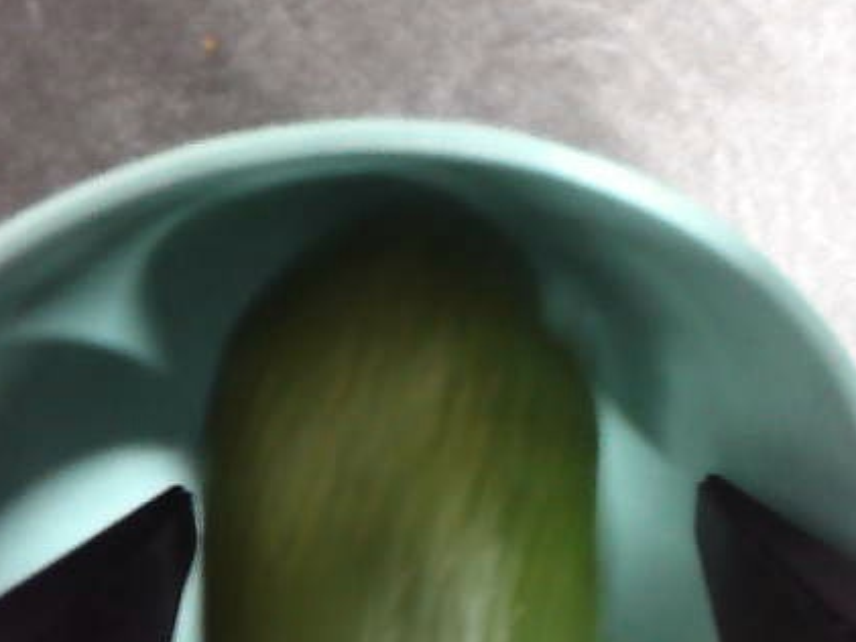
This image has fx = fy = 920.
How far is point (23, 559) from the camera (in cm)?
12.7
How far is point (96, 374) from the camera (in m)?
0.127
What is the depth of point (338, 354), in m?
0.104
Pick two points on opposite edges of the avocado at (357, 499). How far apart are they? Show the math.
Actual size ≈ 4.6 cm
Opposite edges: (204, 499), (596, 499)
Size in the image = 596 − 204 = 392 px
